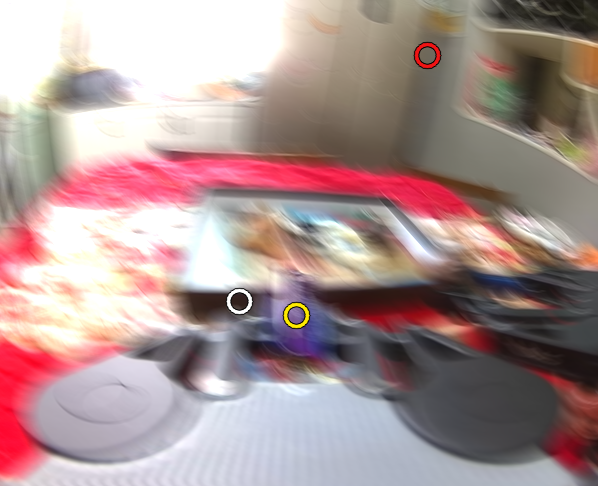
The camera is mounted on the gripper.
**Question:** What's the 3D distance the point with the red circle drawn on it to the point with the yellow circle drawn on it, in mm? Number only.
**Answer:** 1802

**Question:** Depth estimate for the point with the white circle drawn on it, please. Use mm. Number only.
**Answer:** 235

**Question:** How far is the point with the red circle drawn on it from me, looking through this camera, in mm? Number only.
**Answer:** 1273

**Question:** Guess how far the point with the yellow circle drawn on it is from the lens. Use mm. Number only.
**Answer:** 126

